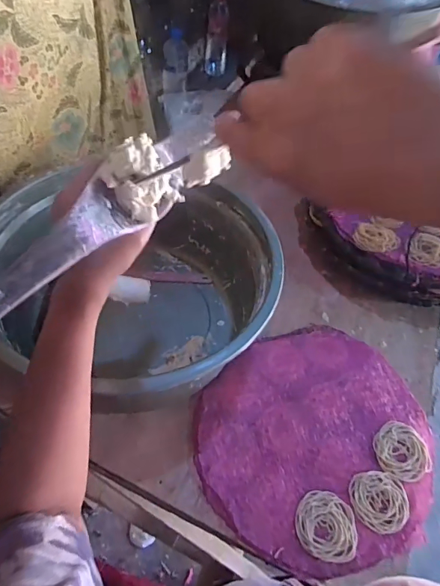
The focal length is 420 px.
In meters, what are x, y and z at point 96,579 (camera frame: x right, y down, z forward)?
(-0.096, 0.224, 0.328)

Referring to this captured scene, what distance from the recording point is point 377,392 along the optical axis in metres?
0.662

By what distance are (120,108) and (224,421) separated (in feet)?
2.150

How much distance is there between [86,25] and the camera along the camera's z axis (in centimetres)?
66.6

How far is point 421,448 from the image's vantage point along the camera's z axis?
61.0 cm

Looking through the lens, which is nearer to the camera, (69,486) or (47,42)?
(69,486)

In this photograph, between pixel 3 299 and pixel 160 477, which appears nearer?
pixel 3 299

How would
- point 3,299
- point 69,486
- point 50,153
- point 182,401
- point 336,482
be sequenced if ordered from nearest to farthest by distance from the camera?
point 3,299 → point 69,486 → point 336,482 → point 182,401 → point 50,153

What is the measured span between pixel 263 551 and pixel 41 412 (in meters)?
0.328

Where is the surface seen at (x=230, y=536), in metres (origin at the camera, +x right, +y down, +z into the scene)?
(0.014, 0.311, 0.536)

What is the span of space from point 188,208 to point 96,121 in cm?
25.3

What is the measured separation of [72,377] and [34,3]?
505 mm

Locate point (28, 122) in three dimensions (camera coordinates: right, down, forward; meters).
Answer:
(-0.291, -0.259, 0.638)

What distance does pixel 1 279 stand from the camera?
0.913ft

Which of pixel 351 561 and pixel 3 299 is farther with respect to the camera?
pixel 351 561

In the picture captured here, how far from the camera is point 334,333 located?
733 mm

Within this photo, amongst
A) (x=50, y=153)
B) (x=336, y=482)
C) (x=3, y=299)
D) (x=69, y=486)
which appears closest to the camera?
(x=3, y=299)

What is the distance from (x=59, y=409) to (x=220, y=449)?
0.263 meters

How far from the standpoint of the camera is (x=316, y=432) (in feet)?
2.004

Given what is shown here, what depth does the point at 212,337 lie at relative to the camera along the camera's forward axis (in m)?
0.696

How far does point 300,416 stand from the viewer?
2.048 feet

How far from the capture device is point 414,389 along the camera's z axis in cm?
68.4

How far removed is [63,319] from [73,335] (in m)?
0.018
